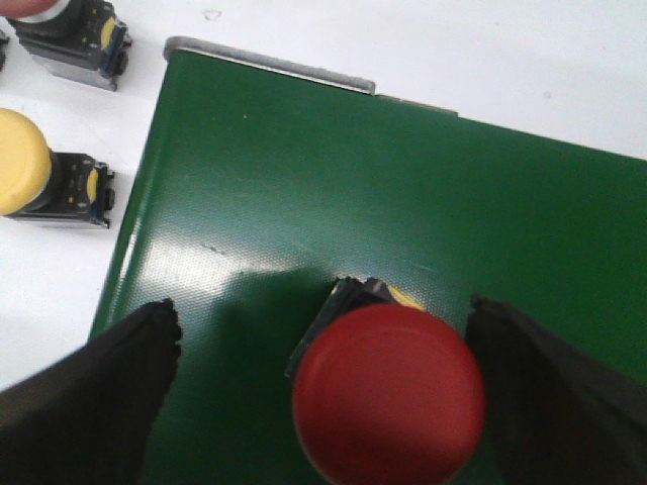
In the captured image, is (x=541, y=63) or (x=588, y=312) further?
(x=541, y=63)

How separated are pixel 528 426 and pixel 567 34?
246 millimetres

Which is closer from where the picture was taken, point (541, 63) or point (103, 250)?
point (103, 250)

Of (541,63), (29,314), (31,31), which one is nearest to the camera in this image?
(31,31)

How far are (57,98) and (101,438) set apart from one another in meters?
0.213

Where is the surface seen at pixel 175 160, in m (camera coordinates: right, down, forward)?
(-0.053, -0.021, 0.178)

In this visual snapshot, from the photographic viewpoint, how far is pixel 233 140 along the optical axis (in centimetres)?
18.0

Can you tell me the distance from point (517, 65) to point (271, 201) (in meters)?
0.169

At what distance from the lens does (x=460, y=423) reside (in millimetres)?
98

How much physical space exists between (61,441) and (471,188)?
0.151 metres

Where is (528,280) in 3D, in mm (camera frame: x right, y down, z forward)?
(73, 22, 179)

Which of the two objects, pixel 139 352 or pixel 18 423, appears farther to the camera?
pixel 139 352

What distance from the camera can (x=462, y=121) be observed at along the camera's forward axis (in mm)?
186

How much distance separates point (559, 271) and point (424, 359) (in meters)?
0.104

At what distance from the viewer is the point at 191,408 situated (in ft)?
0.544

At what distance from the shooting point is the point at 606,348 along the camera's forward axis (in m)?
0.178

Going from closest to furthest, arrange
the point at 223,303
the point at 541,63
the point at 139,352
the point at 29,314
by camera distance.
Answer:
the point at 139,352, the point at 223,303, the point at 29,314, the point at 541,63

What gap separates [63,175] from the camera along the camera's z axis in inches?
7.86

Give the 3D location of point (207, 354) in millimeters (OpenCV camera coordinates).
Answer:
(-40, 45, 169)

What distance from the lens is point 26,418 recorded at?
64 mm

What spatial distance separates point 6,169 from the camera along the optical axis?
167 mm

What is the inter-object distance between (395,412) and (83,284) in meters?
0.188

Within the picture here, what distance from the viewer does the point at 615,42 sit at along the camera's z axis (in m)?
0.272
